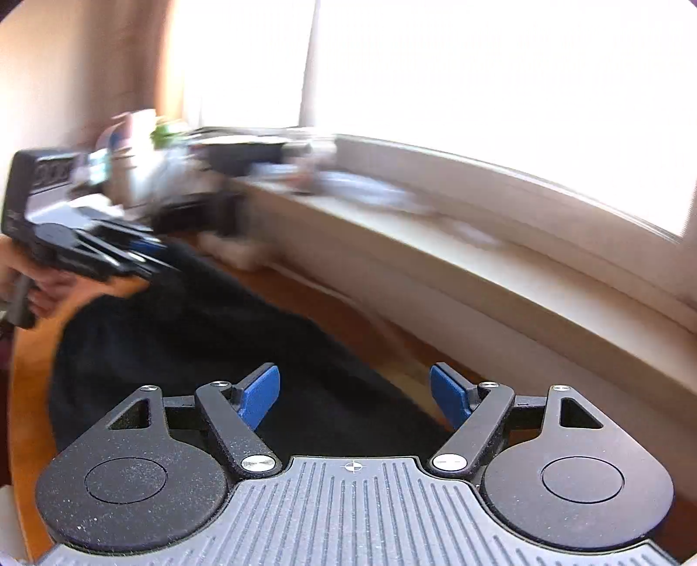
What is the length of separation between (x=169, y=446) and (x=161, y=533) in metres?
0.02

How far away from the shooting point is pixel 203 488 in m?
0.05

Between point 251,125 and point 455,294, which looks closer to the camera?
point 455,294

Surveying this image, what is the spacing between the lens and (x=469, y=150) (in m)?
0.33

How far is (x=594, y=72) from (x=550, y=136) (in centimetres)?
10.0

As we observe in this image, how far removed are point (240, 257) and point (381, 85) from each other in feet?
1.00

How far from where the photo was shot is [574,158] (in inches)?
9.99

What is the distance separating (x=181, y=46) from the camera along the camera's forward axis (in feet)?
2.46

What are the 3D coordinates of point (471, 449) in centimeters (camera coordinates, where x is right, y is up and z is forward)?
(2.4, -3.4, 6.1)

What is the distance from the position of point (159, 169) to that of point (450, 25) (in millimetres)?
631

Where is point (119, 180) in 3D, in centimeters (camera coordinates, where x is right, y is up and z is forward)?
(-56.1, 26.1, 57.6)

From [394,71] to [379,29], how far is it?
78 millimetres

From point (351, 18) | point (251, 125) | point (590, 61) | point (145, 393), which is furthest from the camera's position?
point (251, 125)

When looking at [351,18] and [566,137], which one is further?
[351,18]

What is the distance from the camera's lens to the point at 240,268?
0.43m

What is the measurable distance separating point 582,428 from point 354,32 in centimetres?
52.2

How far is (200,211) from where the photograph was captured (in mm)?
521

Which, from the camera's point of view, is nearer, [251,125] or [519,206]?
[519,206]

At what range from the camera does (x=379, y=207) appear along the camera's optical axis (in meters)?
0.36

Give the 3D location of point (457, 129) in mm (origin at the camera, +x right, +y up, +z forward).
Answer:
(116, 191, 334)

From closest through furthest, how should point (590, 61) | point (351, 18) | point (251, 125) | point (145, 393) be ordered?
1. point (145, 393)
2. point (590, 61)
3. point (351, 18)
4. point (251, 125)

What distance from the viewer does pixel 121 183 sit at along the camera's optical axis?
0.58 m

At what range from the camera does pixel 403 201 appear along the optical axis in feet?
1.19
